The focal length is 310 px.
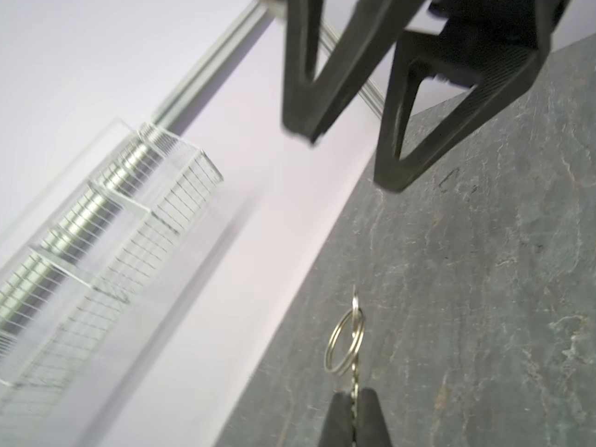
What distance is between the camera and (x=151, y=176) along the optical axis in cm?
60.1

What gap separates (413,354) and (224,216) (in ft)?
1.489

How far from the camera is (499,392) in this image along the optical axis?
0.822ft

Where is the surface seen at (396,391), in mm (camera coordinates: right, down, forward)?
(113, 180, 338)

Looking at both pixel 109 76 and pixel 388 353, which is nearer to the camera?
pixel 388 353

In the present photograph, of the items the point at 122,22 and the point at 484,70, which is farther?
the point at 122,22

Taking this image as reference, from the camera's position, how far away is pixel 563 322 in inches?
9.37

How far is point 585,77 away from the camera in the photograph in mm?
367

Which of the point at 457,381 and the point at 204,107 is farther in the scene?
the point at 204,107

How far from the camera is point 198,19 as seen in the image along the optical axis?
0.656 metres

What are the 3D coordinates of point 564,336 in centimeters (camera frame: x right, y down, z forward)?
(22.9, 9.1, 23.2)

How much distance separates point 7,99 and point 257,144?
0.372 metres

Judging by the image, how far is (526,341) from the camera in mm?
255

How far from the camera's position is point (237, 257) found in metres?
0.669

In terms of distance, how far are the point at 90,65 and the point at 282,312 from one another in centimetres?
52.8

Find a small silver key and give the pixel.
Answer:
(356,381)

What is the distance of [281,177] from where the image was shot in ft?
2.358

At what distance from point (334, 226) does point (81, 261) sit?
17.90 inches
